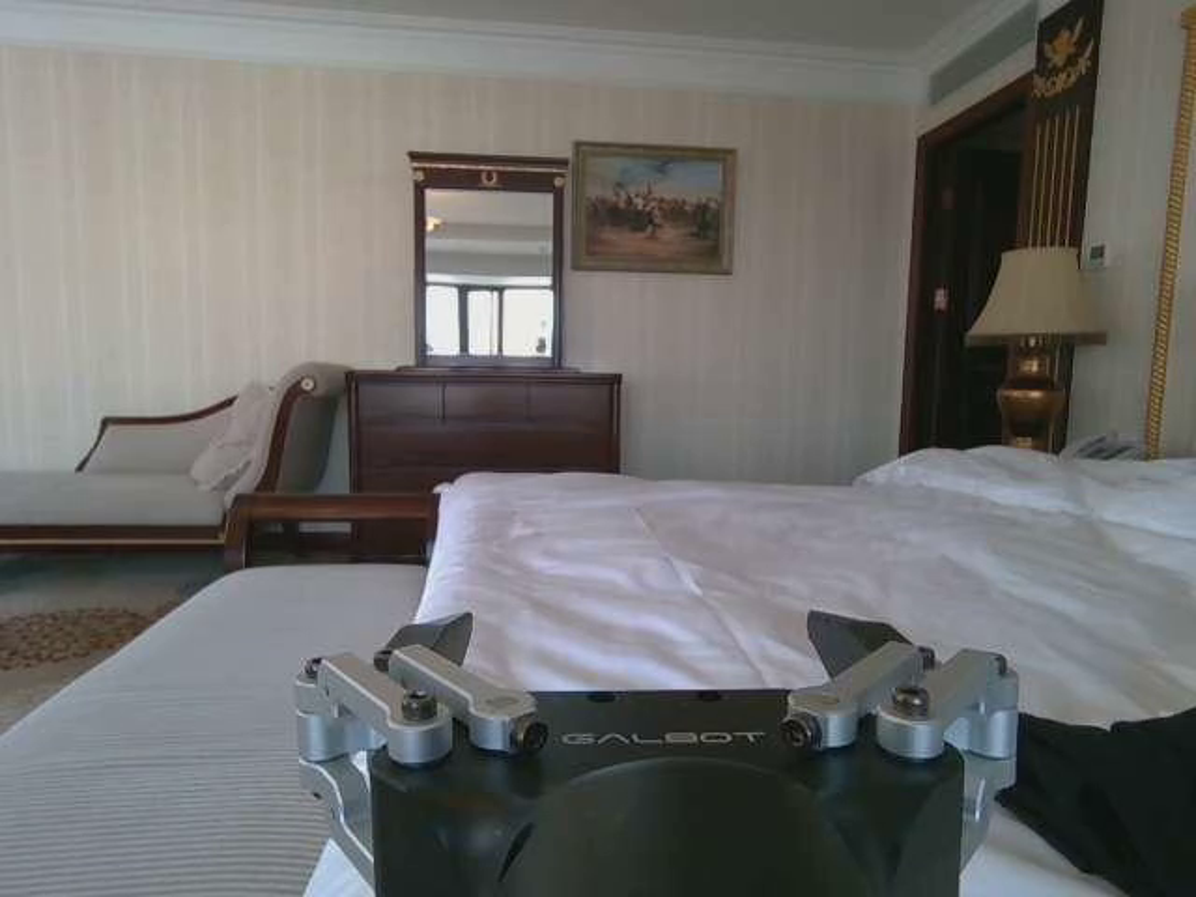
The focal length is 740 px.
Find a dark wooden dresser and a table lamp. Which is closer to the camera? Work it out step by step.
Dark wooden dresser: pixel (425, 425), depth ≈ 311.0 cm
Table lamp: pixel (1039, 309), depth ≈ 240.4 cm
Compare the depths: 240.4 < 311.0
Answer: table lamp
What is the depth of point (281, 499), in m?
1.643
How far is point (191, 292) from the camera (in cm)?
339.7
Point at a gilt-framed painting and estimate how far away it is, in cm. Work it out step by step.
Pixel: (654, 206)
Edge pixels: (574, 205), (733, 211)
Size in pixels = √((733 − 574)² + (211 − 205)²) = 159 px
Physical size ≈ 78.5 cm
Distance from the camera = focal length × physical size ÷ size in pixels = 740 × 78.5 ÷ 159 = 365.3 cm
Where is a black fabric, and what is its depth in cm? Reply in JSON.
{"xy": [1107, 795], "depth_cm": 39.2}
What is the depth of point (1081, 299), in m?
2.396
